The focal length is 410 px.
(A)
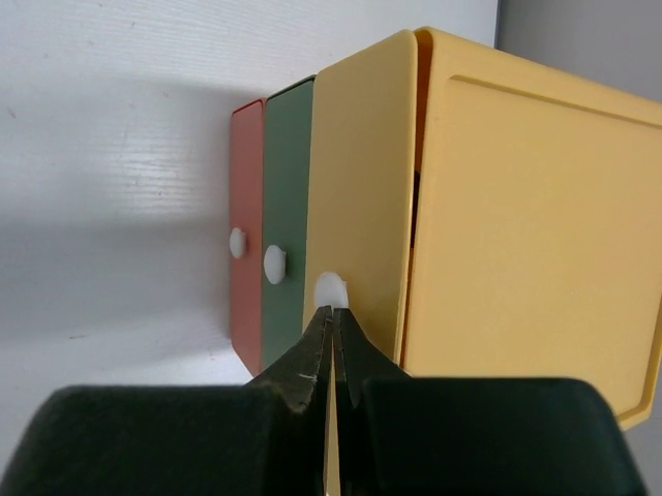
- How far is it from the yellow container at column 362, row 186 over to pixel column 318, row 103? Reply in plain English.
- Somewhere around 4.6 cm.
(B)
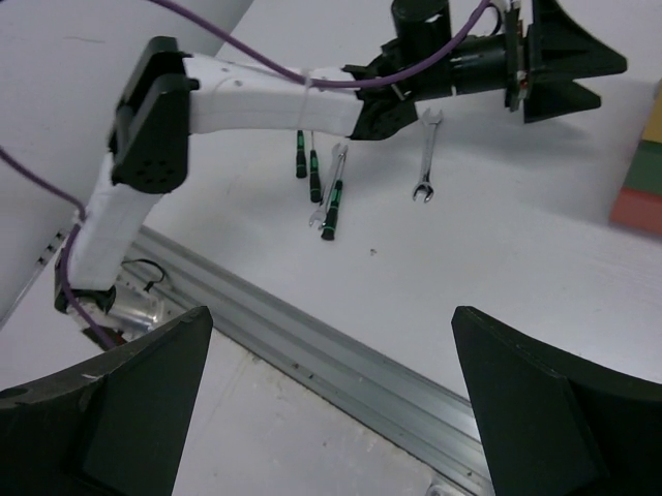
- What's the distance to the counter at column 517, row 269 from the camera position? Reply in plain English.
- It's 47.3 cm away.
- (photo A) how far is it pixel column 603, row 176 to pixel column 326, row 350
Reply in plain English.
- approx 15.6 cm
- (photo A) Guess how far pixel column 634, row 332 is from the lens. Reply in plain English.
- It's about 22.7 cm away.
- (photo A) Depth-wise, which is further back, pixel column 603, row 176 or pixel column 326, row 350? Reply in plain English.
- Pixel column 603, row 176 is further.
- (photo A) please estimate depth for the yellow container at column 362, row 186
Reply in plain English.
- About 14.1 cm from the camera.
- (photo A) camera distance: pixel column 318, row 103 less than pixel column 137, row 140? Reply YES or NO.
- YES
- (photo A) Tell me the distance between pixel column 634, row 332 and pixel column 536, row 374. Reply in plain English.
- It comes to 9.1 cm.
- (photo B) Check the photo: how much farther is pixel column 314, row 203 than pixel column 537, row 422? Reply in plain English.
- That's about 53.1 cm.
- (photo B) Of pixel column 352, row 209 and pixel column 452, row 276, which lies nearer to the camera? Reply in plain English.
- The nearer one is pixel column 452, row 276.
